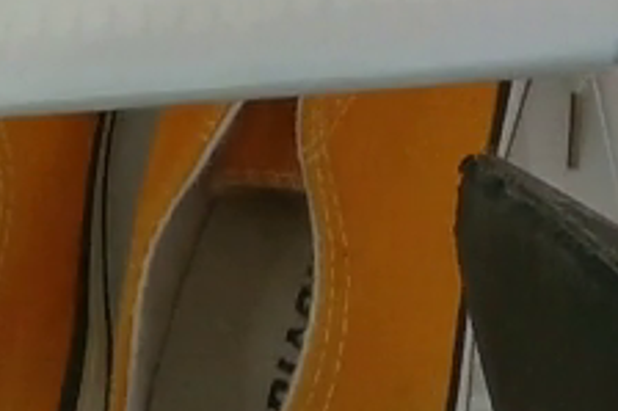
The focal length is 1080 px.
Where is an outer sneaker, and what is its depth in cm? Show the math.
Position in the image: (340, 382)
Edge pixels: (117, 334), (462, 376)
Size in the image = √((462 - 117)² + (376 - 334)²) = 348 px
Physical size ≈ 6.2 cm
Depth = focal length × physical size / size in the image = 1080 × 6.2 / 348 = 19.2 cm
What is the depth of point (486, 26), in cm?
10.8
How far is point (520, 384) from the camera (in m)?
0.122
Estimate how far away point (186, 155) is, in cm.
20.3
